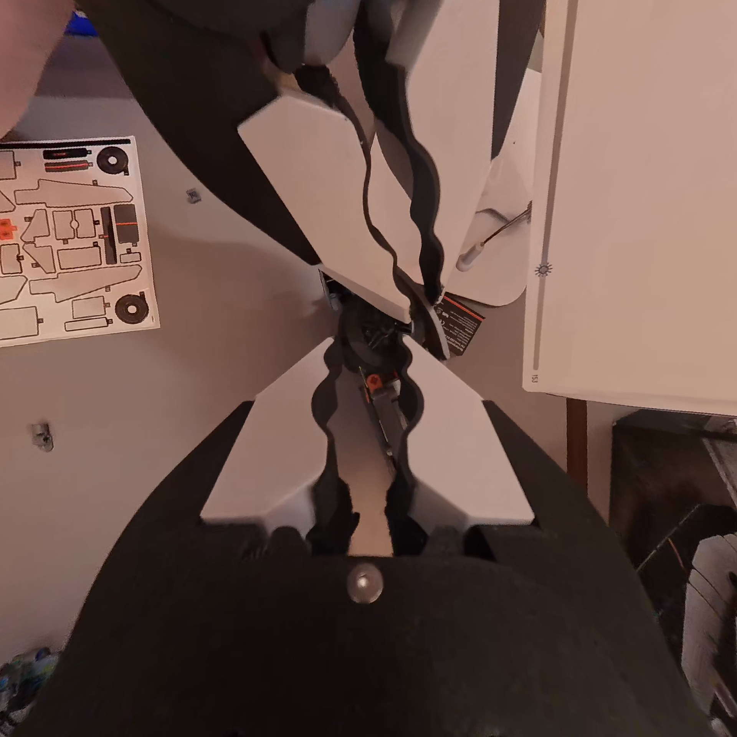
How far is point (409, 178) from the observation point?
0.382ft

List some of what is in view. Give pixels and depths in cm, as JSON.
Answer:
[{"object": "model", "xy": [385, 415], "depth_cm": 15.9}, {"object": "black wheel", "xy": [365, 339], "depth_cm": 14.7}, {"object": "open instruction booklet", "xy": [638, 199], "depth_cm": 10.6}, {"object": "sticker sheet", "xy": [68, 239], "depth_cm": 24.8}]

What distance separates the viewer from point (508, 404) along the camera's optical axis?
28.4cm

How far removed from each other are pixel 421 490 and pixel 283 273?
0.24 m

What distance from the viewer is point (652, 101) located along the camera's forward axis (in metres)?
0.09

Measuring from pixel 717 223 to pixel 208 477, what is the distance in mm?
173

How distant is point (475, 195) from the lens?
10.3 cm

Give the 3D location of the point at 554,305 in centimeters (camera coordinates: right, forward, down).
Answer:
(8.1, 13.5, -2.8)

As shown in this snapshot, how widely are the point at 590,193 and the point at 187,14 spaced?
0.12 m

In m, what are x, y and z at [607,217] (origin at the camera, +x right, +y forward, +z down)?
(0.086, 0.111, -0.054)

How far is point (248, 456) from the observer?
75mm

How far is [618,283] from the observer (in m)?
0.12

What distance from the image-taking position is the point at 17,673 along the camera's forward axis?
22.0 centimetres

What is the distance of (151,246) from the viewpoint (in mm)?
255

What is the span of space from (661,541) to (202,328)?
40.6 cm

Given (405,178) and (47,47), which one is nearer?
(405,178)

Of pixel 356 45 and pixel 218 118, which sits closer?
pixel 218 118

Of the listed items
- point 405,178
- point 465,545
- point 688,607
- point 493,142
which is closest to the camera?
point 465,545
